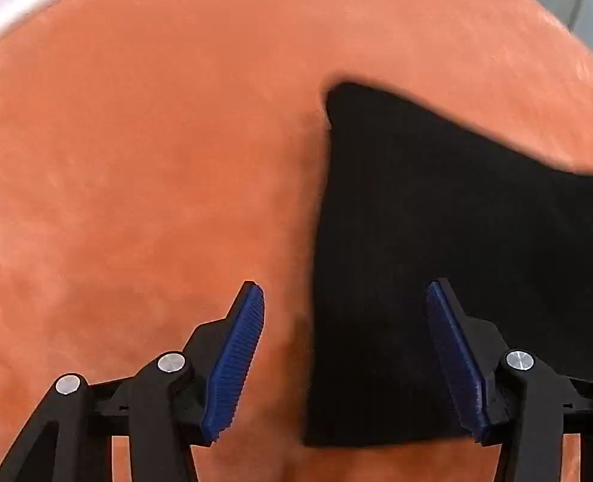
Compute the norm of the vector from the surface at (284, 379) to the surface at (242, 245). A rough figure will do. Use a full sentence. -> Going straight from the surface at (284, 379) to the surface at (242, 245) covers 7cm.
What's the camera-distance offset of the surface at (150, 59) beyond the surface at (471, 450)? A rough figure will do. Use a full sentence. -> Seen from the camera, the surface at (150, 59) lies further off than the surface at (471, 450) by about 15cm.
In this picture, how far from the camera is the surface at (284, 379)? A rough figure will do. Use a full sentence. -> The camera is separated from the surface at (284, 379) by 16cm.
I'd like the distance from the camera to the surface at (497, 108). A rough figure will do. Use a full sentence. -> The camera sees the surface at (497, 108) at a depth of 34cm.
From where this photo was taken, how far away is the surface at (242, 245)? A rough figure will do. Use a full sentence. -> Seen from the camera, the surface at (242, 245) lies at a depth of 20cm.
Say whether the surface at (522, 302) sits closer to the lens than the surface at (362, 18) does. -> yes
